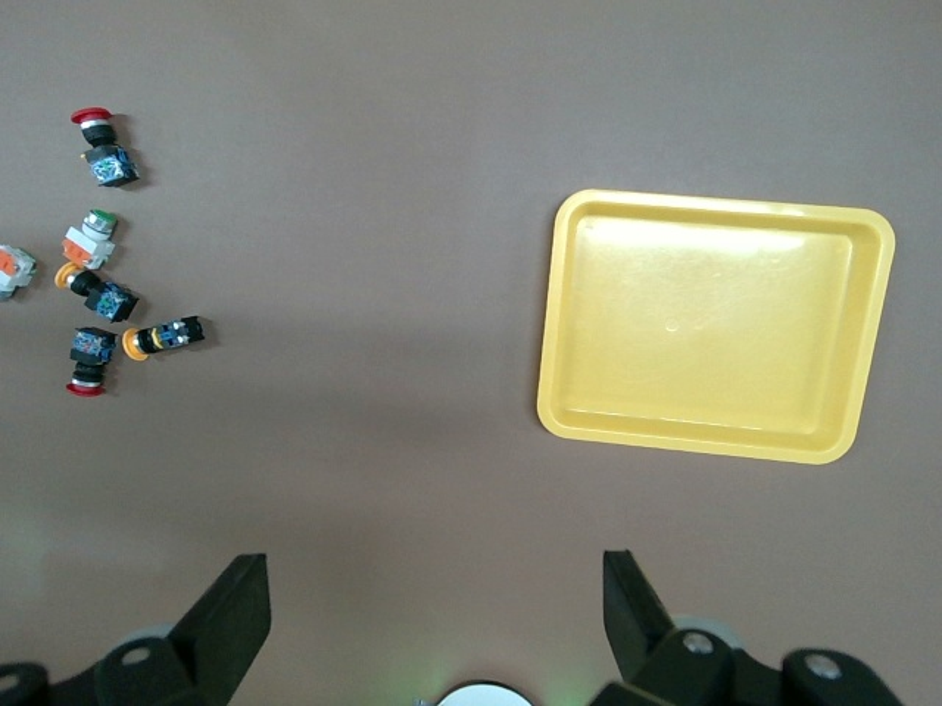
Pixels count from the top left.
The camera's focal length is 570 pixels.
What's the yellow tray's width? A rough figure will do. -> Measured across, the yellow tray comes to 34 centimetres.
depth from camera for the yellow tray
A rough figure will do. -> Looking through the camera, the yellow tray is about 61 centimetres away.
